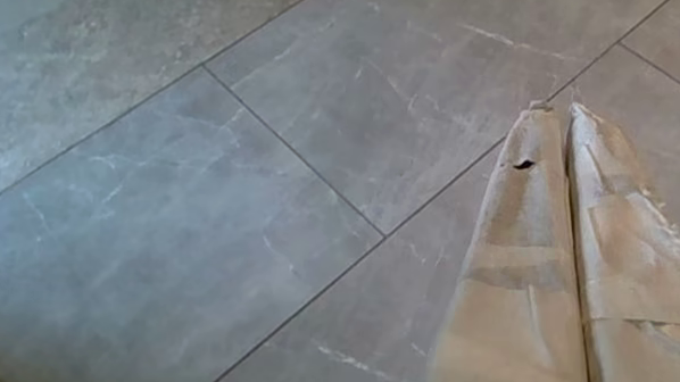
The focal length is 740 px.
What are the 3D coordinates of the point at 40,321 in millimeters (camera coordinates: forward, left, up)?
(877, 313, -139)

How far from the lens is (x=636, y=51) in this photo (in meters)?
0.94

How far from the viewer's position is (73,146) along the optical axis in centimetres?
100.5

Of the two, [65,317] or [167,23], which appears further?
[167,23]

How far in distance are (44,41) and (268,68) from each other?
12.86 inches

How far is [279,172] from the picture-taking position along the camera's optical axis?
0.93 meters

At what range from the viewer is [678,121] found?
0.87 metres

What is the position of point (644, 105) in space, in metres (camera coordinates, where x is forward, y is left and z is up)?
(0.891, -0.387, 0.109)

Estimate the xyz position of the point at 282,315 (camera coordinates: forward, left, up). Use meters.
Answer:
(0.827, 0.057, -0.134)

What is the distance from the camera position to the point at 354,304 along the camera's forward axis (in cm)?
81.8

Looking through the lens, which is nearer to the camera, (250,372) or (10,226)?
(250,372)

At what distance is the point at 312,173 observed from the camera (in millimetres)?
921

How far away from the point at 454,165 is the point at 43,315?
48.0 centimetres

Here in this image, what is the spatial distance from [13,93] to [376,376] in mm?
637

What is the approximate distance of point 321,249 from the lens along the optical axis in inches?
33.93

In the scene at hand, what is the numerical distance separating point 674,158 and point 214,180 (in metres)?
0.56

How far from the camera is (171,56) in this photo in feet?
3.50

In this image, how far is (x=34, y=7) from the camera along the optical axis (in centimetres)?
116.6

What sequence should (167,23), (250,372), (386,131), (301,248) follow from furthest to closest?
(167,23) > (386,131) > (301,248) > (250,372)

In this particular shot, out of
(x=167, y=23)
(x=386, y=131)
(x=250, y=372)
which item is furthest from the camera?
(x=167, y=23)

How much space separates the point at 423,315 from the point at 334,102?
0.32m

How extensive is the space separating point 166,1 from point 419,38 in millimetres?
377

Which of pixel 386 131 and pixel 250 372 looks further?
pixel 386 131
